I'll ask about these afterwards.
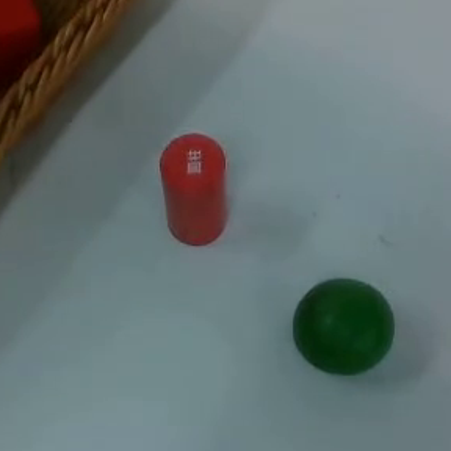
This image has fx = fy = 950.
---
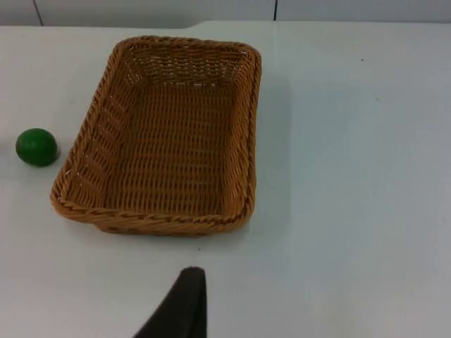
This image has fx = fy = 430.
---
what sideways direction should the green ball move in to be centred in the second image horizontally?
right
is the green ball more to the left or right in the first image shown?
right
